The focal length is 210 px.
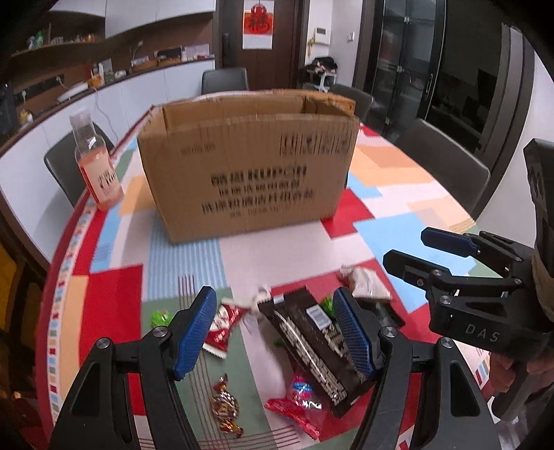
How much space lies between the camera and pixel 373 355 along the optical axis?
6.5 centimetres

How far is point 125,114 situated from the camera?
1.333 metres

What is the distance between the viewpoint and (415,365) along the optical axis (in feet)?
0.195

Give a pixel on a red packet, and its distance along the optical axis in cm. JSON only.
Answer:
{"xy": [294, 412], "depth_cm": 12.4}

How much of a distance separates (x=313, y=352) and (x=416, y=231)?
274mm

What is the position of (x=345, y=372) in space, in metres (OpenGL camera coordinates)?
(0.057, -0.111, -0.140)

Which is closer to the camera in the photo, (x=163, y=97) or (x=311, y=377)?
(x=311, y=377)

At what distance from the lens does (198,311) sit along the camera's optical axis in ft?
0.301

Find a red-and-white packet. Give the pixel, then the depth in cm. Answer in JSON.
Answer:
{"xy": [221, 329], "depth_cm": 17.7}

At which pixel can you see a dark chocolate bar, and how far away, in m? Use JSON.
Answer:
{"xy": [311, 342], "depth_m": 0.158}

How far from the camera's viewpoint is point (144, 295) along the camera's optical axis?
0.683 feet

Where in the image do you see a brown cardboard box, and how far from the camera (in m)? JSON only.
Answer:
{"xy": [249, 173], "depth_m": 0.209}

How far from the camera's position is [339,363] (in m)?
0.146

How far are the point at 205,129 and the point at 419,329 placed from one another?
0.309 meters

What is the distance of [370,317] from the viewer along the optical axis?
0.085 metres

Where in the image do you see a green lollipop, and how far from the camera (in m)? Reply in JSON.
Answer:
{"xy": [160, 316], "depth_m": 0.174}

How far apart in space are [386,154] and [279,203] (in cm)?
43.1

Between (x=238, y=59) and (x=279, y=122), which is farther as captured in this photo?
(x=238, y=59)

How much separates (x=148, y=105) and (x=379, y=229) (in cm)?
208.3

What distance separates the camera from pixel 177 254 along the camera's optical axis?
251 mm

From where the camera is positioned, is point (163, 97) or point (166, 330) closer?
point (166, 330)

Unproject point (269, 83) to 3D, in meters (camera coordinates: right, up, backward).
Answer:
(-0.057, 1.769, -2.021)
